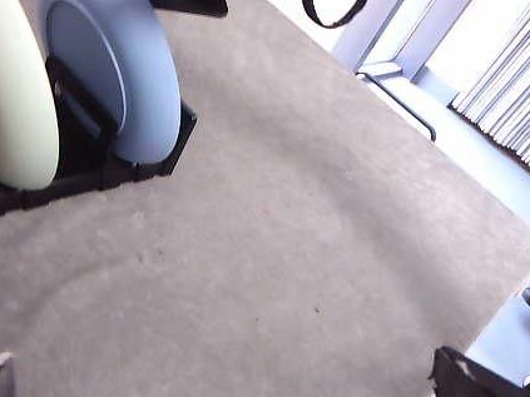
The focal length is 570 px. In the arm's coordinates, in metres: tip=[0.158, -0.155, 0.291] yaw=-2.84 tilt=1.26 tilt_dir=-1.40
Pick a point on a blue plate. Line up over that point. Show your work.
Blue plate: pixel (114, 50)
Spot straight below the gripper: below the picture
Error right in the picture ≈ -0.054 m
Error up in the picture ≈ 0.353 m
Picture right, in the arm's axes = (cos(yaw), sin(yaw)) = (cos(-2.84), sin(-2.84)) = (-0.955, -0.297)
Picture up, in the arm's axes = (-sin(yaw), cos(yaw)) = (0.297, -0.955)
Move = error right × picture right + error up × picture up = -0.054 × (-0.955, -0.297) + 0.353 × (0.297, -0.955) = (0.156, -0.321) m
Goal = tip + move = (0.158, -0.155) + (0.156, -0.321) = (0.314, -0.476) m
Length of the move = √(0.156² + (-0.321)²) = 0.357 m
Lined up before the move (within 0.02 m)? 0.357 ≥ 0.02, so no
